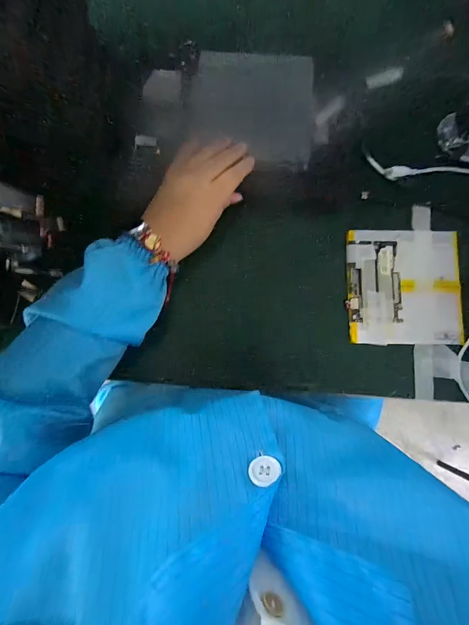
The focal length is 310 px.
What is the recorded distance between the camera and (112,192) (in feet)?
1.189

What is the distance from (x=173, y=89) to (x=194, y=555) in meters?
0.431

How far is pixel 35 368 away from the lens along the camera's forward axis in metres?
0.257

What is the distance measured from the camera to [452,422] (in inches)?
41.73

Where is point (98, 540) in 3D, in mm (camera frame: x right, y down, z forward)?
(-71, 118, 163)

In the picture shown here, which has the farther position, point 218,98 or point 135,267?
point 218,98

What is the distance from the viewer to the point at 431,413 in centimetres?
107.9

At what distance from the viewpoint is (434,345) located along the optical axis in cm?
34.6

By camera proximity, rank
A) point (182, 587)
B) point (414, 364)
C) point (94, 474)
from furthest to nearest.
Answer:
1. point (414, 364)
2. point (94, 474)
3. point (182, 587)

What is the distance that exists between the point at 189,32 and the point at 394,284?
367mm

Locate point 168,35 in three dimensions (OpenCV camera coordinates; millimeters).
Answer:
(-73, -308, 350)

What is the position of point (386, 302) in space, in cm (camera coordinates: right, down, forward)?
(16.7, -1.1, 34.5)

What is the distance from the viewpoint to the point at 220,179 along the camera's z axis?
308mm

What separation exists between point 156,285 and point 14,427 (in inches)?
6.25

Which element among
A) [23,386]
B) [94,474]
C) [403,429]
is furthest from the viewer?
[403,429]

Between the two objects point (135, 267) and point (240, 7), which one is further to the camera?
point (240, 7)

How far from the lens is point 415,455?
3.522ft

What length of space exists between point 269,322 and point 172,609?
0.271 metres

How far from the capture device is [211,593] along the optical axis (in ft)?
0.462

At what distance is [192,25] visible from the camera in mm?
356

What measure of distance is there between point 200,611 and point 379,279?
322 mm

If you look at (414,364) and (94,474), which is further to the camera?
(414,364)

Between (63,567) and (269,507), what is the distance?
106 mm
